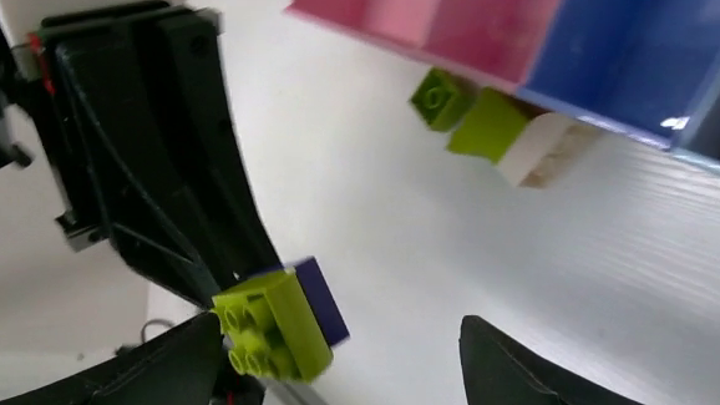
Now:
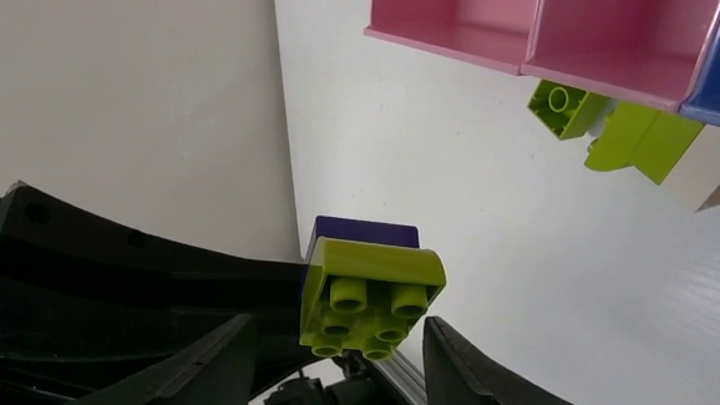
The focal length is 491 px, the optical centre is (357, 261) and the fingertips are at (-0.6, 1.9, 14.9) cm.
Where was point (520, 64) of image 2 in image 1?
[412, 48]
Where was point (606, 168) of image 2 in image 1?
[459, 151]
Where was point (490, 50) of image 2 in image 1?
[390, 36]
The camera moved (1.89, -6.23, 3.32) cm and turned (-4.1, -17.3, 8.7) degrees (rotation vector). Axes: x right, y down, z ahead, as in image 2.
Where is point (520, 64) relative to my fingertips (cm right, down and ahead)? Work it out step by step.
Match in image 1: (412, 48)
Lens distortion: small
Without the rotation = (412, 48) rotated by (4.1, 17.3, -8.7) degrees = (536, -32)
Shift in y = -32 - 64 = -96 px
Pixels from centre = -32 - 261 = -293 px
Depth = (focal length × move down - pixels from centre × move ahead) / shift = (491 × (-6.23) - (-293) × 3.32) / (-96) = (-3058.93 - (-972.76)) / (-96) = -2086.17 / (-96) = 21.7 cm
Right of the camera ≈ 7.3 cm
Down from the camera ≈ -8.9 cm
Offset = (right, down, depth) - fingertips = (7.3, -8.9, 21.7) - (-0.6, 1.9, 14.9) = (7.9, -10.8, 6.8) cm
Between the fingers? no
